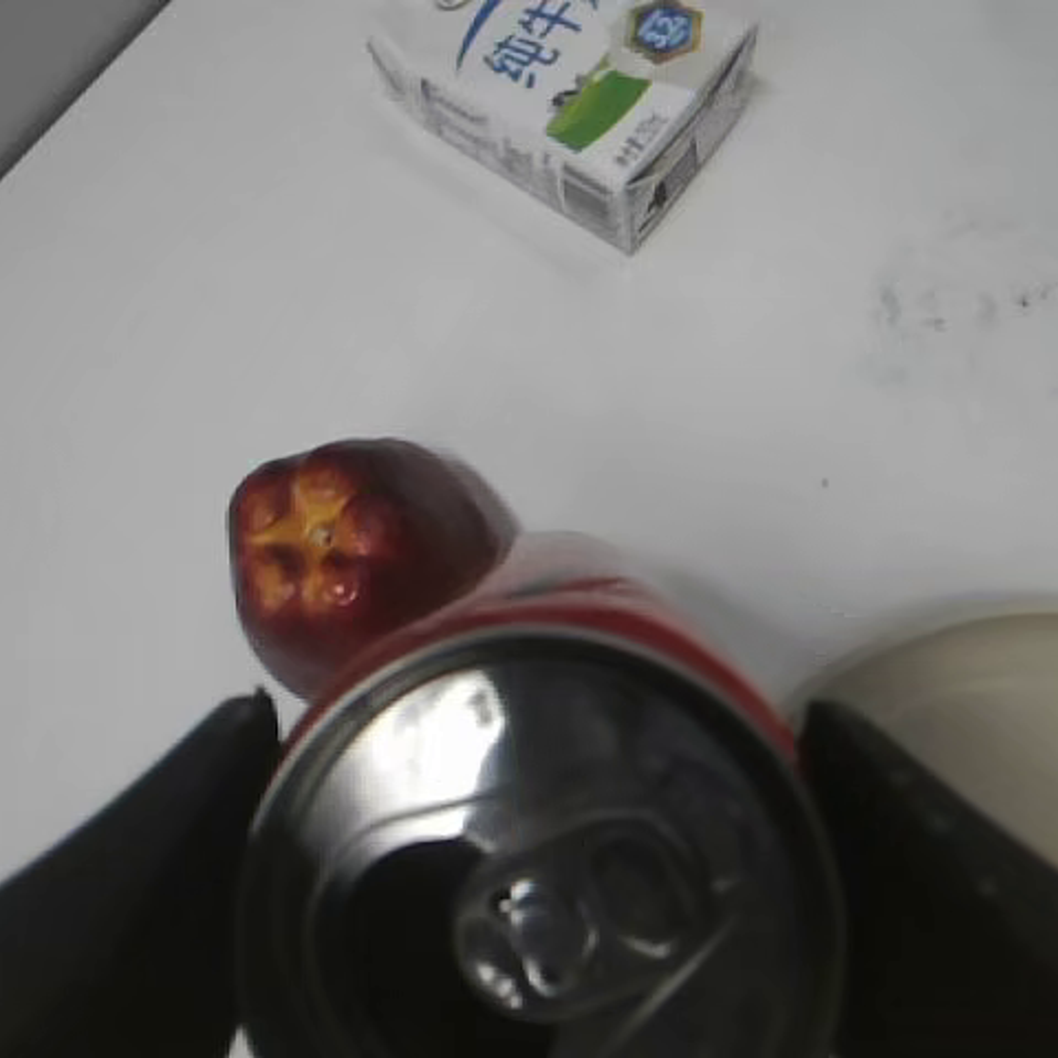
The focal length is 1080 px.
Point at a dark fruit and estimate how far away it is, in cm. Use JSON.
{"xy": [333, 552], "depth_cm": 26.6}
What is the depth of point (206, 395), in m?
0.333
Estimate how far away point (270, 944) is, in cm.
9.2
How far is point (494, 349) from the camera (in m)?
0.324
